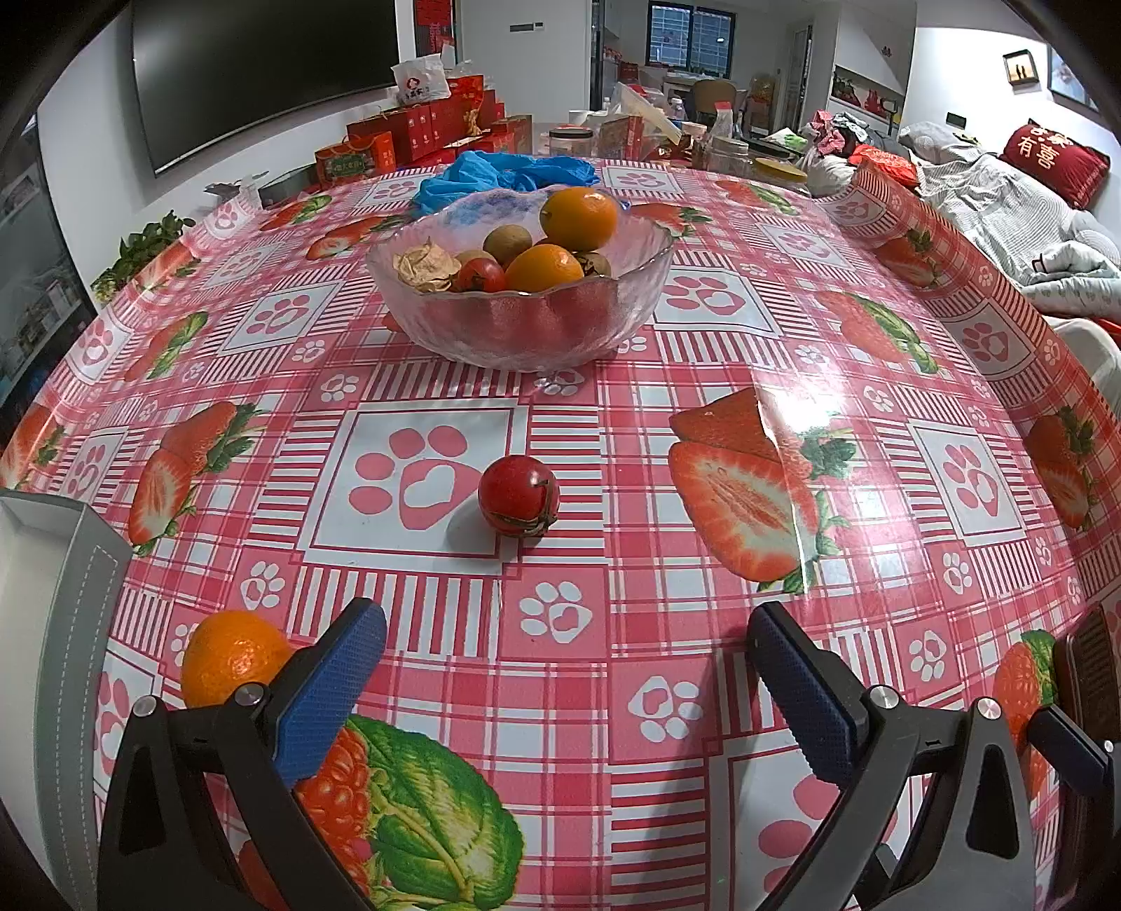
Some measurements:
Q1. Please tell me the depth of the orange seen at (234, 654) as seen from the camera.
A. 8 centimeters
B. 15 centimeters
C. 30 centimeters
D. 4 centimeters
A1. A

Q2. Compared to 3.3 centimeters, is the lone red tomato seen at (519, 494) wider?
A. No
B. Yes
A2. A

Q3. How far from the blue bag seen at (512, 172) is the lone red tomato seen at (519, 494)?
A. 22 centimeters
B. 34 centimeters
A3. B

